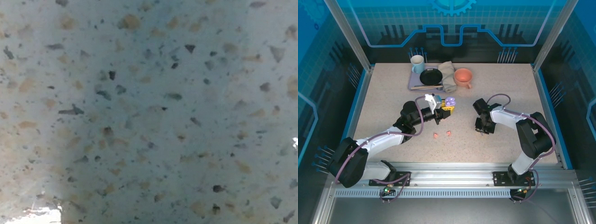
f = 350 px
(1) In this picture, how far from the camera is the point at (270, 93)?
Solution: 7.5 centimeters
(2) From where this photo was taken, how far away is the point at (188, 26)?
Solution: 7.2 centimeters
(3) Could you work out the distance between the point at (257, 127) and the point at (31, 58)?
Solution: 5.0 centimeters
(4) What distance is the point at (145, 98) from the camera at?
Solution: 7.6 centimeters
(5) is the point at (65, 18) further away than 4 centimeters from cam
Solution: yep
(6) Does the point at (31, 58) sit beyond the 10 centimeters mark from the camera?
Solution: nope
